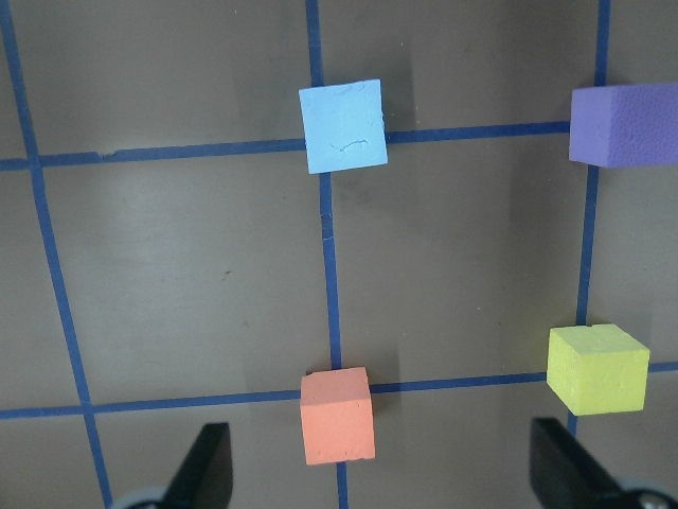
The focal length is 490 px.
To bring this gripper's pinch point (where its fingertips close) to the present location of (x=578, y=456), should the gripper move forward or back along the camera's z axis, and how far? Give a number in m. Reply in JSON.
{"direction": "back", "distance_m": 0.039}

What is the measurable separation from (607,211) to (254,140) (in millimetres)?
320

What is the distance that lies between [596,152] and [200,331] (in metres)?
0.372

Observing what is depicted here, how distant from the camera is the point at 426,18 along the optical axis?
394mm

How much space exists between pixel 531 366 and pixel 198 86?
399mm

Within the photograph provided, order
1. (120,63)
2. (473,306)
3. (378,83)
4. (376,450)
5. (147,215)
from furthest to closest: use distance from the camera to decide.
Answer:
(376,450) > (473,306) > (147,215) > (120,63) > (378,83)

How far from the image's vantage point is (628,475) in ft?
1.705

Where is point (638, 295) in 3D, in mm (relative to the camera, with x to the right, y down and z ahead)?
(278, 42, 464)

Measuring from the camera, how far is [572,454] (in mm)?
122

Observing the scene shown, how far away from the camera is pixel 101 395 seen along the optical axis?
472 mm

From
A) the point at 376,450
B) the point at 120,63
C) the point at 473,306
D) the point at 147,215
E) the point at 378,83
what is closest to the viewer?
the point at 378,83

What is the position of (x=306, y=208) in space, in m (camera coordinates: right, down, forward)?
(-0.034, -0.038, 0.431)

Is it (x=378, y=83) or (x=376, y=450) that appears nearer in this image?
(x=378, y=83)

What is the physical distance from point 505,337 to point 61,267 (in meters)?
0.415

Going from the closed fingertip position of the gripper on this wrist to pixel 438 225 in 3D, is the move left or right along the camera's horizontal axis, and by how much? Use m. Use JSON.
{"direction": "right", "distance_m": 0.072}

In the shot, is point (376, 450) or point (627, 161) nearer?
point (627, 161)

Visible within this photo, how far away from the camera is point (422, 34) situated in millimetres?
397

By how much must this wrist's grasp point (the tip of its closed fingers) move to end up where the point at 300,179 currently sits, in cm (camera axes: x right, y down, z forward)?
(-5.0, -12.2, 26.5)

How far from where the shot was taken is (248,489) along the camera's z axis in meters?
0.506

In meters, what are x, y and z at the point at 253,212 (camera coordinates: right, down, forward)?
(-0.081, -0.034, 0.430)

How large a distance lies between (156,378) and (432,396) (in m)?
0.269

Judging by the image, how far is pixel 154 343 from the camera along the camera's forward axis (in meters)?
0.460

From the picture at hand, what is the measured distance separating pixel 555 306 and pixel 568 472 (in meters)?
0.372

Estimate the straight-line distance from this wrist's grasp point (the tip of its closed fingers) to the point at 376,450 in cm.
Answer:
36.9

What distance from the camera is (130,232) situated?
1.415ft

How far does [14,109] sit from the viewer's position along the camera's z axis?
0.401 meters

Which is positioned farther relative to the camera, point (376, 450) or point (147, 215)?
point (376, 450)
